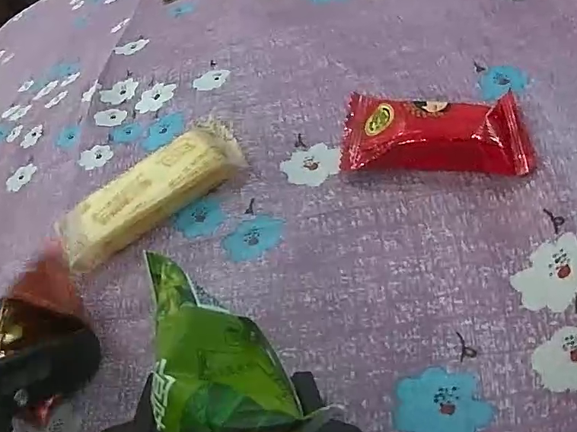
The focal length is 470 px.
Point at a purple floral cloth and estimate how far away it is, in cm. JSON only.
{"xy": [461, 283], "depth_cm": 12.4}
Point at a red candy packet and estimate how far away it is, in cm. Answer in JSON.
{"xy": [435, 135], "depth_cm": 13.9}
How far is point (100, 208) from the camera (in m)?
0.197
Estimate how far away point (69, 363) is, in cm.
15.2
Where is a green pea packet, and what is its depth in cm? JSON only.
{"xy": [225, 405], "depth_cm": 8.7}
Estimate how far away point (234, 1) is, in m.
0.298
